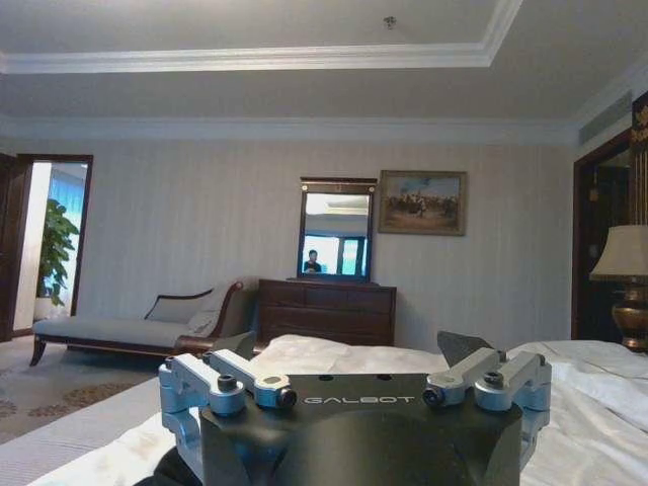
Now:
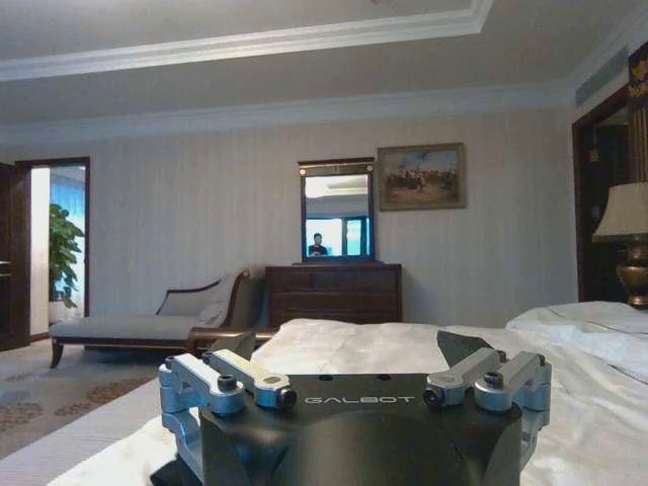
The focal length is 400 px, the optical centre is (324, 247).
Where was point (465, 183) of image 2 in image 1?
[465, 212]
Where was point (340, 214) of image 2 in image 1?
[338, 232]
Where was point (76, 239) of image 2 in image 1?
[70, 236]
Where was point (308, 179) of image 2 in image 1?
[309, 195]
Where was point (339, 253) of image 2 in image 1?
[334, 272]
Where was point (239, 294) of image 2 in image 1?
[230, 305]
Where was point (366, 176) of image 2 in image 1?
[367, 197]
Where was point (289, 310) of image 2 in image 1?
[279, 325]
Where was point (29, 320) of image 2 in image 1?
[14, 315]
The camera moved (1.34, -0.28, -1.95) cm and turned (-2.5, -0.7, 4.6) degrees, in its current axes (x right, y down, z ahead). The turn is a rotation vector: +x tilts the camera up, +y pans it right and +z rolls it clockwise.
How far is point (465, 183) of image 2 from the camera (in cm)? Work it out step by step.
Match in image 1: (465, 212)
Lens distortion: small
Without the rotation = (465, 212) rotated by (2.5, 0.7, -4.6) degrees = (467, 183)
Shift in x = 467 - 465 = 2 px, too small to triangulate
Depth by eye ~ 364.5 cm
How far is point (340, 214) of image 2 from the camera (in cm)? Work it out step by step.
Match in image 1: (338, 232)
Lens distortion: small
Without the rotation = (338, 232) rotated by (2.5, 0.7, -4.6) degrees = (341, 213)
Shift in x = 341 - 340 = 1 px, too small to triangulate
Depth by eye ~ 378.5 cm
